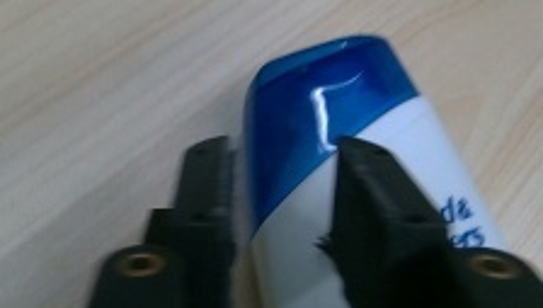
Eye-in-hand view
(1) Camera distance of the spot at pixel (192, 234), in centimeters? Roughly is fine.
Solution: 7 centimeters from the camera.
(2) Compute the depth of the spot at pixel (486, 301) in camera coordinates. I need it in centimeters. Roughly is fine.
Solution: The depth is 6 centimeters.
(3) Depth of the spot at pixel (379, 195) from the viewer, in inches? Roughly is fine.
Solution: Looks like 3 inches.
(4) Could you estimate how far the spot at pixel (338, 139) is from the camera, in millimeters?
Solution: Roughly 99 millimeters.
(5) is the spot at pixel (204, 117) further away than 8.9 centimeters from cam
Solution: yes
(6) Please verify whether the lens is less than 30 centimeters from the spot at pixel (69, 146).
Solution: yes
